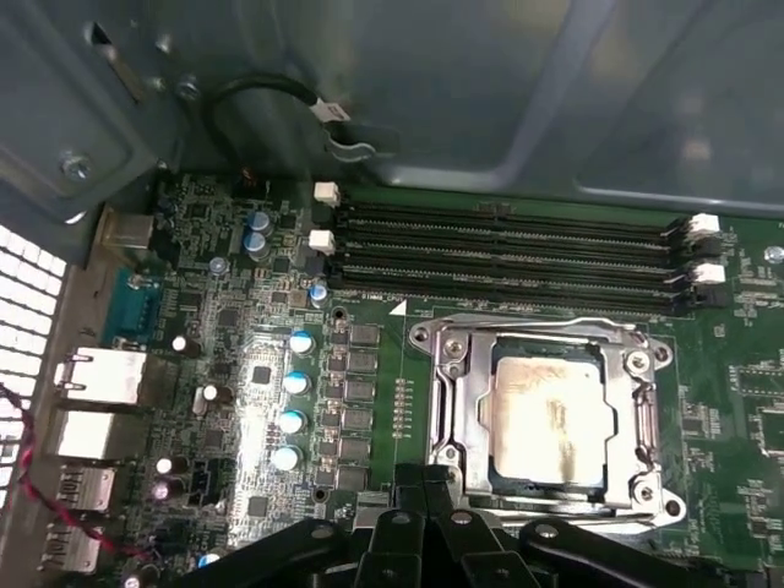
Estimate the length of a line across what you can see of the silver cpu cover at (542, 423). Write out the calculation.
Real size ≈ 8.3 cm
Endpoints: (430, 420), (656, 427)
Apparent size = √((656 − 430)² + (427 − 420)²) = 226 px
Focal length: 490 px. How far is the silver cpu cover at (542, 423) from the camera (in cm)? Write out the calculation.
Distance = focal length × real size ÷ apparent size = 490 × 8.3 ÷ 226 = 18.0 cm
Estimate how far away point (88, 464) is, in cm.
15.7
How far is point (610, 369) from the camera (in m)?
0.180
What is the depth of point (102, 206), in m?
0.168
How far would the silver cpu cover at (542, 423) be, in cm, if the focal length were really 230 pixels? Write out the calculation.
Distance = focal length × real size ÷ apparent size = 230 × 8.3 ÷ 226 = 8.4 cm
